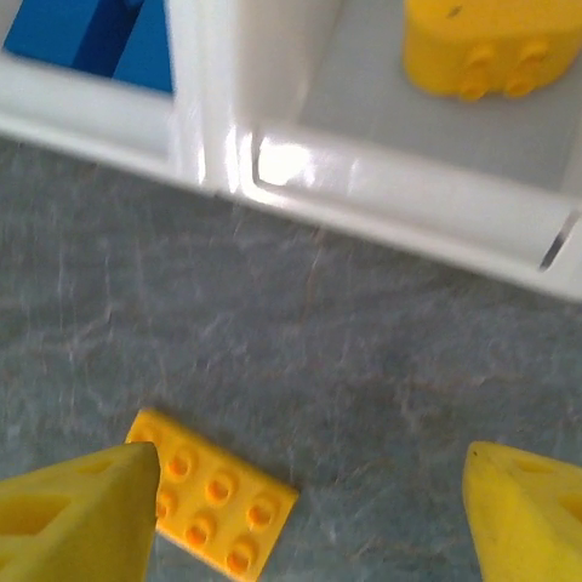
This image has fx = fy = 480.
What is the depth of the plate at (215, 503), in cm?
15.8
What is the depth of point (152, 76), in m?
0.162
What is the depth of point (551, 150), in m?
0.167
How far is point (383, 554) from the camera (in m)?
0.156
